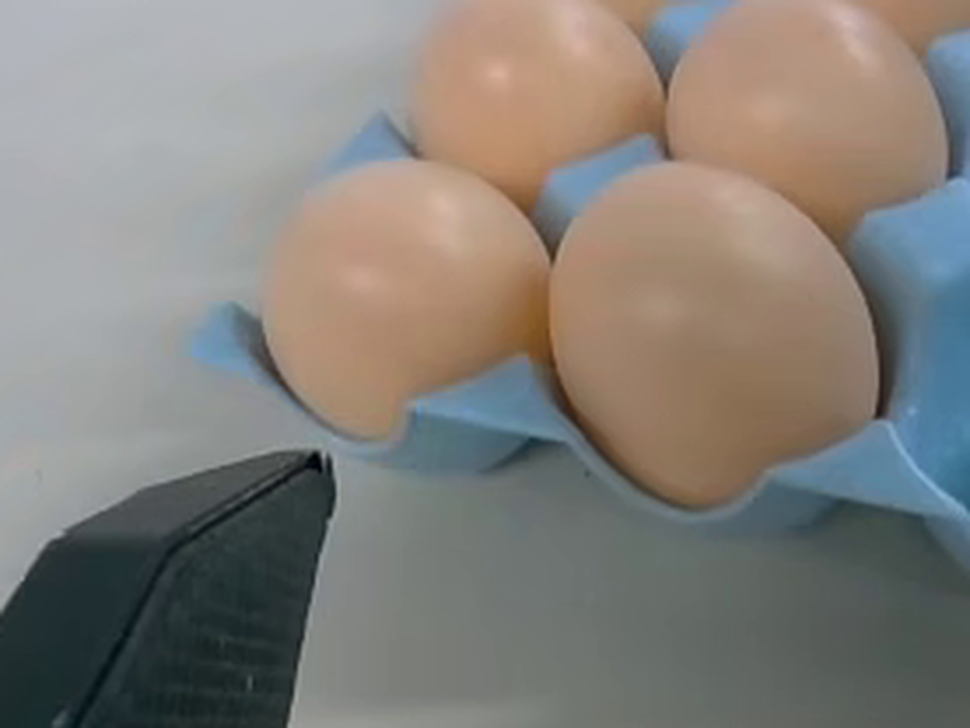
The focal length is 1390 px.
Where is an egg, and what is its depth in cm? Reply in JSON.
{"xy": [709, 309], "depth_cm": 16.7}
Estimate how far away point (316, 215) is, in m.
0.180
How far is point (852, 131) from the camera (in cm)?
19.6
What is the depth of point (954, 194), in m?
0.193
